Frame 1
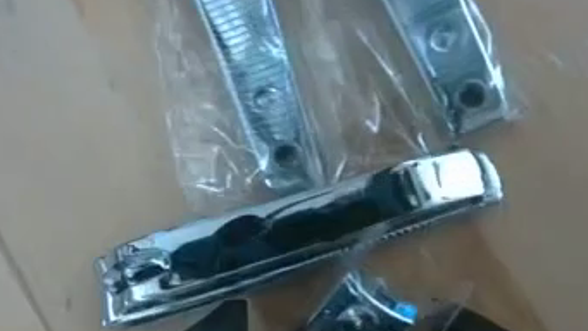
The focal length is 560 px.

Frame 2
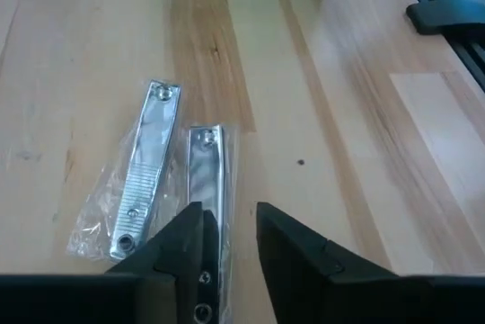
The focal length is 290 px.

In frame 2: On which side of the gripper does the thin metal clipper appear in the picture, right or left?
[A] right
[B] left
B
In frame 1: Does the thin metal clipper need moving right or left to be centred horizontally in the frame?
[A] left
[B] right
B
